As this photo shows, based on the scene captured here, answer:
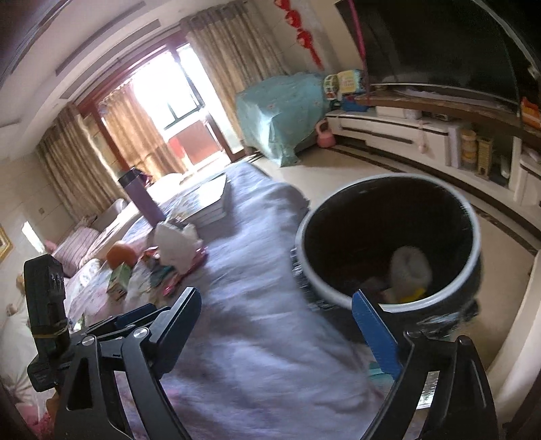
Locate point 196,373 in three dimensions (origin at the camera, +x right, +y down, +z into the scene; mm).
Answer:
(-81, 144, 168)

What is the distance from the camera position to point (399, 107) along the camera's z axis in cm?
85.8

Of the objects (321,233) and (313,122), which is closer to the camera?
(321,233)

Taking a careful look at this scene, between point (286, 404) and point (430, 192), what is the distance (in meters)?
0.274

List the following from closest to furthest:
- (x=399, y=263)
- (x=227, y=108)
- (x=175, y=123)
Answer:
(x=399, y=263) < (x=227, y=108) < (x=175, y=123)

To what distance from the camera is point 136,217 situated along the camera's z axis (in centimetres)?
156.1

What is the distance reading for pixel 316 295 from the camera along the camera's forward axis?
0.595 ft

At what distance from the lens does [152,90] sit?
2.537 metres

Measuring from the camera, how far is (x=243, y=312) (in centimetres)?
20.5

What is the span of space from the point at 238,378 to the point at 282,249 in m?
0.152

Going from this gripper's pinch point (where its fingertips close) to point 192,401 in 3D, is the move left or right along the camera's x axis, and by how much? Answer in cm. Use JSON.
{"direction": "left", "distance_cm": 8.2}

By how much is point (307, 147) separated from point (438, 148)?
1.218 meters

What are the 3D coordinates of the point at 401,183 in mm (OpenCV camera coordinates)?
(169, -66, 239)

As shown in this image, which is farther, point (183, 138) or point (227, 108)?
point (183, 138)

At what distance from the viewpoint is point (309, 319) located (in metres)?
0.176

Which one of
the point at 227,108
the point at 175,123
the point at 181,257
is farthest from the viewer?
the point at 175,123

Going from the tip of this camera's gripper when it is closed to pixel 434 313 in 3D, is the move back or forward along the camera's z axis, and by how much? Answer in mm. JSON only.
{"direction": "back", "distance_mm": 19}

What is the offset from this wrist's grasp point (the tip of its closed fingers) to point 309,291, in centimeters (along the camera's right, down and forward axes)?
(3.2, 2.0, 6.3)

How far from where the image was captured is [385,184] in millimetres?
253

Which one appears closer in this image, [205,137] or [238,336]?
[238,336]

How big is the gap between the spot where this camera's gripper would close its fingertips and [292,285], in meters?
0.081

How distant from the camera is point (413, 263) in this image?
0.234m

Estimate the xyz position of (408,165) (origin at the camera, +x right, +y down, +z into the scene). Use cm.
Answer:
(83.4, -42.1, 107.2)

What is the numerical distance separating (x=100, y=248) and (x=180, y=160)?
244.4 cm

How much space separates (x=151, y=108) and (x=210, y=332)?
4073mm

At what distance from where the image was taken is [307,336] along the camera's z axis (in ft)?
0.537

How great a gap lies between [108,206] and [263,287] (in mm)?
2976
